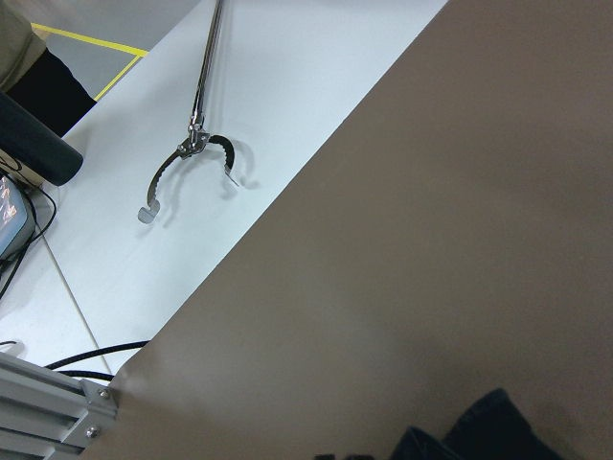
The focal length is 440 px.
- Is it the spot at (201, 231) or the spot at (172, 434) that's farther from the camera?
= spot at (201, 231)
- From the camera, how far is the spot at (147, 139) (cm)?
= 70.5
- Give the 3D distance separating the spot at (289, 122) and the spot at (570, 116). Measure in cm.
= 32.9
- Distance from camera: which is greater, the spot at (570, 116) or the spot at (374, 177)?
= spot at (374, 177)
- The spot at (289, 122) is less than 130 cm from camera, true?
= Yes
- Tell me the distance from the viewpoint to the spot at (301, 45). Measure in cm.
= 62.8
